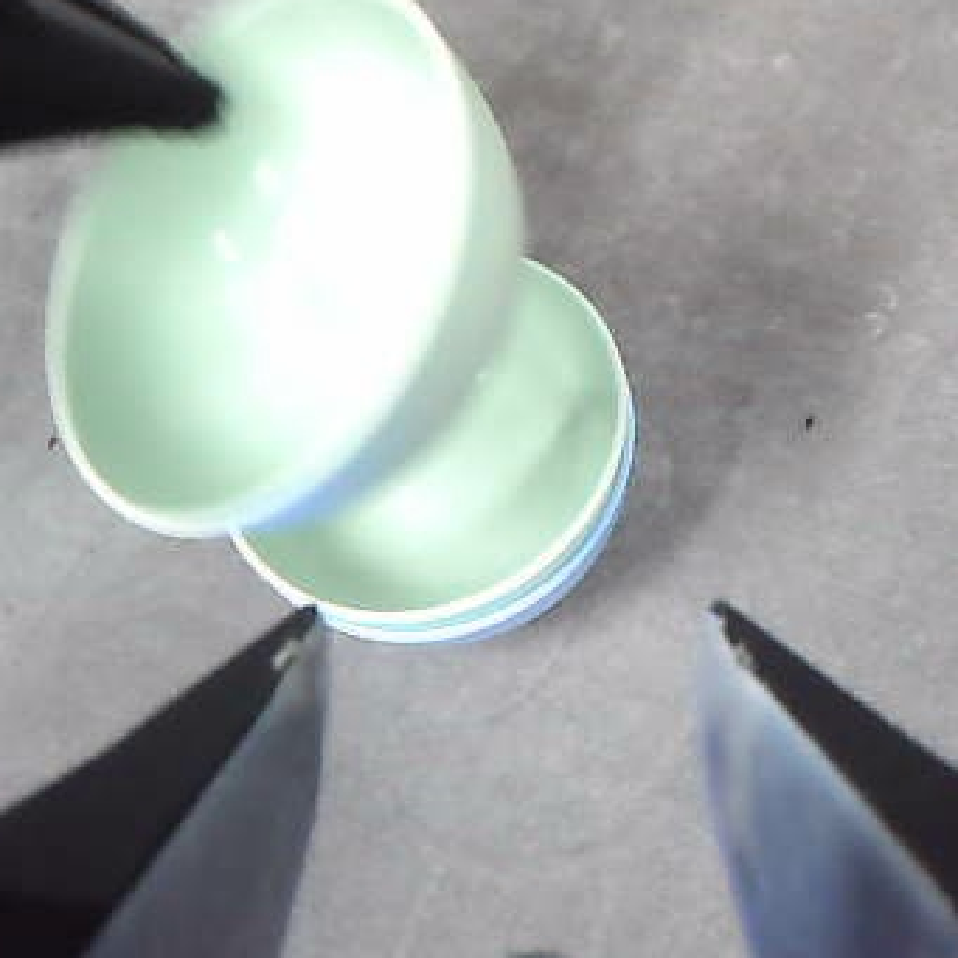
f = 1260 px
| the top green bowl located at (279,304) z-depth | 360 mm |
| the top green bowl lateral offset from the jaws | 67 mm left |
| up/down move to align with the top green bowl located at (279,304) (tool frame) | 35 mm down |
